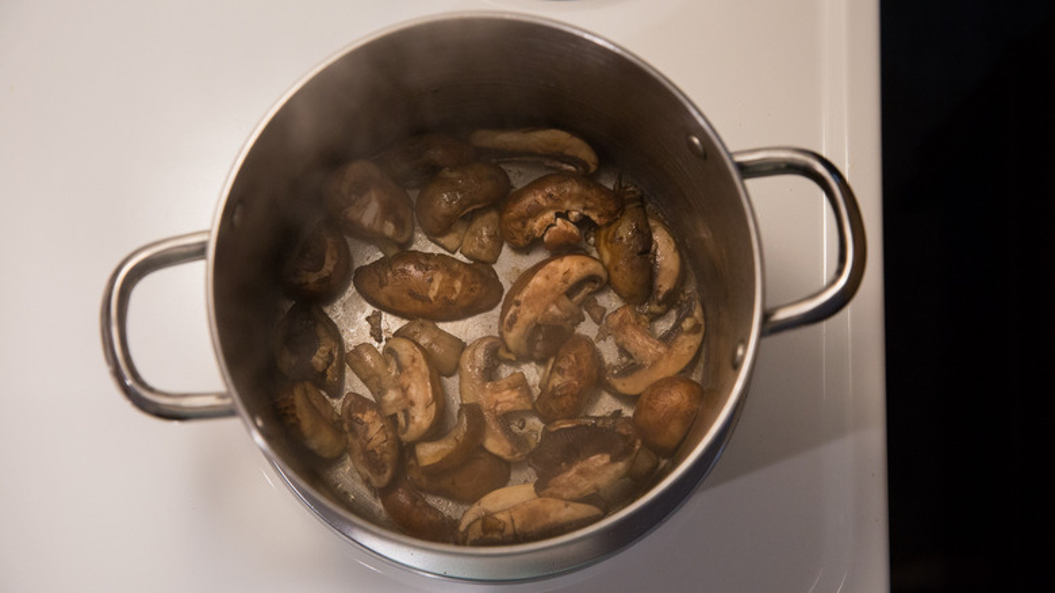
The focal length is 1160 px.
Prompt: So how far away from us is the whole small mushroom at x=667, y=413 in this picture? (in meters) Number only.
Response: 0.533

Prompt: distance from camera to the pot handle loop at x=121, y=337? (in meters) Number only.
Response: 0.457

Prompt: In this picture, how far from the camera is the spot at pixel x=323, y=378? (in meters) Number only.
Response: 0.569

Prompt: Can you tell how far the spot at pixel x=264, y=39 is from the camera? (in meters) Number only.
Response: 0.559

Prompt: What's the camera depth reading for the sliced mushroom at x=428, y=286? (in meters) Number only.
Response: 0.569

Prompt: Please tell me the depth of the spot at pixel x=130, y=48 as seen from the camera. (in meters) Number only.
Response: 0.561

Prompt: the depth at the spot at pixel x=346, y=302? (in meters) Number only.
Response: 0.590

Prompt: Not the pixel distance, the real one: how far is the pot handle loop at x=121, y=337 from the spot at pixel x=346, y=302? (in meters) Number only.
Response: 0.150

